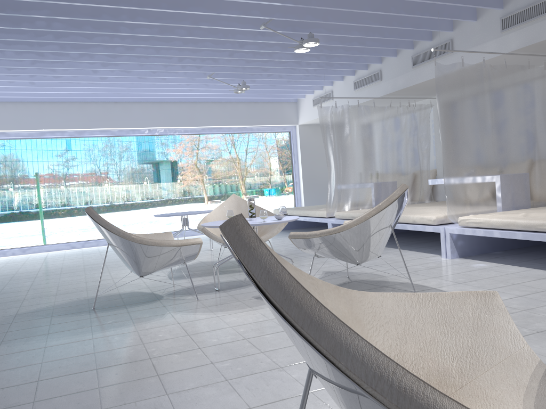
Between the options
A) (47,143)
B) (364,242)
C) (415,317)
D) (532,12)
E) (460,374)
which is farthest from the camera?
(47,143)

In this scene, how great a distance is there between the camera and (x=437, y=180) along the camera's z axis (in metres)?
5.65

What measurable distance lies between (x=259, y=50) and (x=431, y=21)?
2013 millimetres

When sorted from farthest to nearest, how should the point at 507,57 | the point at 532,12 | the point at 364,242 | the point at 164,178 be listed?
the point at 164,178 → the point at 507,57 → the point at 532,12 → the point at 364,242

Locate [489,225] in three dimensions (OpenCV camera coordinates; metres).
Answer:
(1.84, 0.18, 4.02)

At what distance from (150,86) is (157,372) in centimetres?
589

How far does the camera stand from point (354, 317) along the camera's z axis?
3.89ft

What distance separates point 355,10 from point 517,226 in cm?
251

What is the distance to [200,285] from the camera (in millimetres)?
4062

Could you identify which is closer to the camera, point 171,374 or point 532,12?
point 171,374

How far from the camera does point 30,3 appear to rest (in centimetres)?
413

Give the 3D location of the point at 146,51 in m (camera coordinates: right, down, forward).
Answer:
(-1.48, -1.79, 5.54)

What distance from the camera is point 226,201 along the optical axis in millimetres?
5205

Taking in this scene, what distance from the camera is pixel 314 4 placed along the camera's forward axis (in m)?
4.42

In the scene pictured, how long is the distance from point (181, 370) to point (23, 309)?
215 centimetres

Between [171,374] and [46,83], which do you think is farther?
[46,83]

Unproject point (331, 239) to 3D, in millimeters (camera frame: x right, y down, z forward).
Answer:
(393, 235, 3186)

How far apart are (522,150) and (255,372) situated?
4.08 meters

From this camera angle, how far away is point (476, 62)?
5.24 metres

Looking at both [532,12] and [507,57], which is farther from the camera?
[507,57]

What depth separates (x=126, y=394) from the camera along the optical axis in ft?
6.32

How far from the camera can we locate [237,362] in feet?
7.19

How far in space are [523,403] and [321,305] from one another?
0.66 metres
